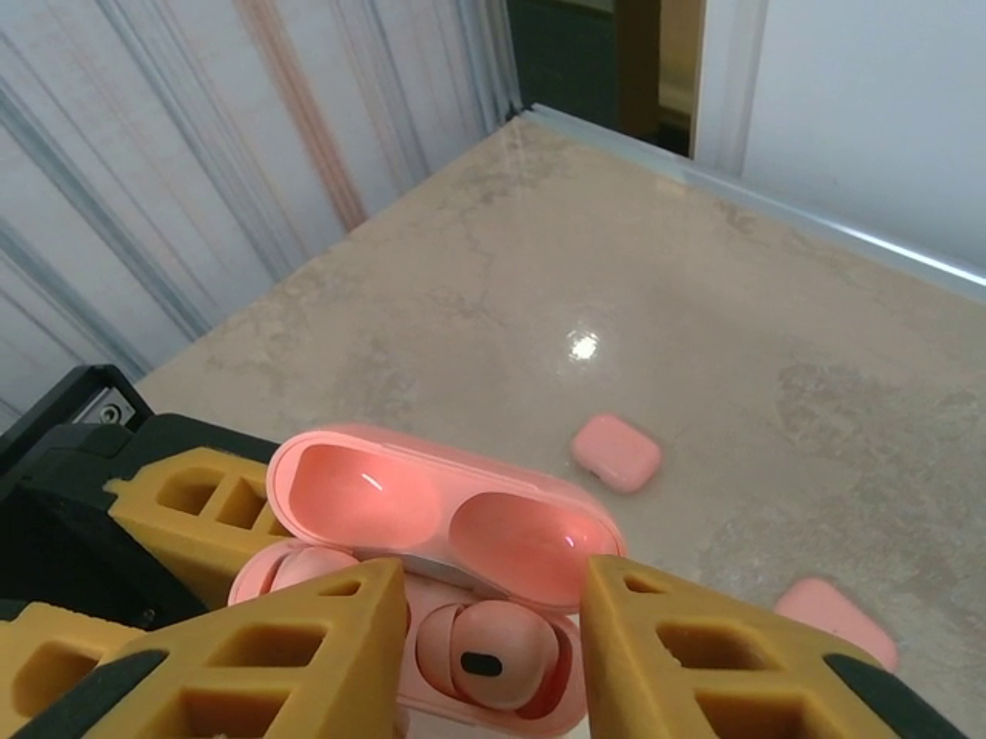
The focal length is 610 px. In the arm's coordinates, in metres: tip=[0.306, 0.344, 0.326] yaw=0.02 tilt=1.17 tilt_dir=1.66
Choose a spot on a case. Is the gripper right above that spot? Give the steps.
Case: pixel (415, 593)
Going straight down, the gripper lands at: (497, 591)
Offset right in the picture ≈ -0.014 m
Offset up in the picture ≈ 0.001 m
Picture right, in the arm's axes = (cos(yaw), sin(yaw)) = (cos(0.02), sin(0.02)) = (1.000, 0.020)
Picture up, in the arm's axes = (-sin(yaw), cos(yaw)) = (-0.020, 1.000)
Move = offset right × picture right + offset up × picture up = -0.014 × (1.000, 0.020) + 0.001 × (-0.020, 1.000) = (-0.014, 0.001) m
Goal = tip + move = (0.306, 0.344) + (-0.014, 0.001) = (0.292, 0.345) m
Length of the move = √((-0.014)² + 0.001²) = 0.014 m
Lined up (within 0.02 m)? 0.014 < 0.02, so yes
